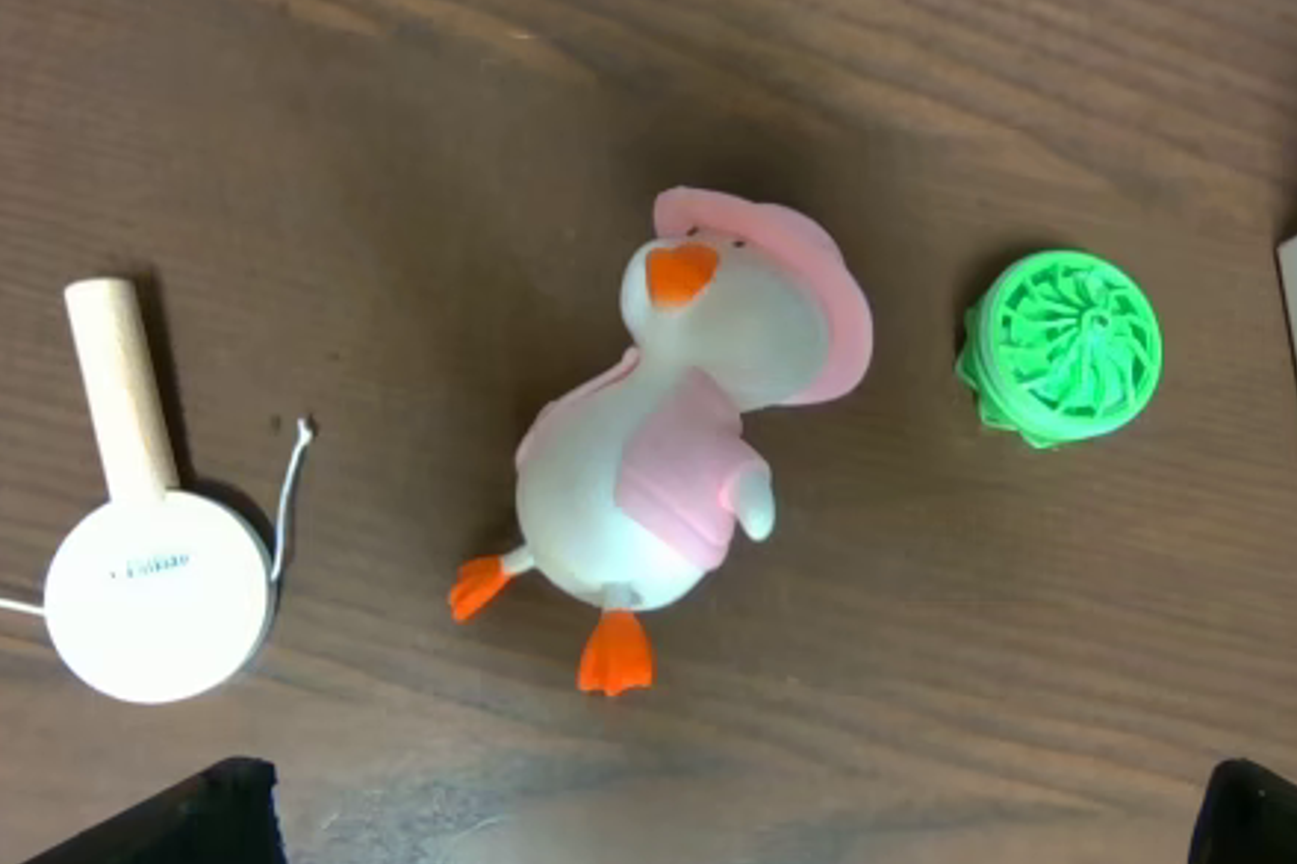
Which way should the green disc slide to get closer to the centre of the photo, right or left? left
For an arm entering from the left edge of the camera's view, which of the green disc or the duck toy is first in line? the duck toy
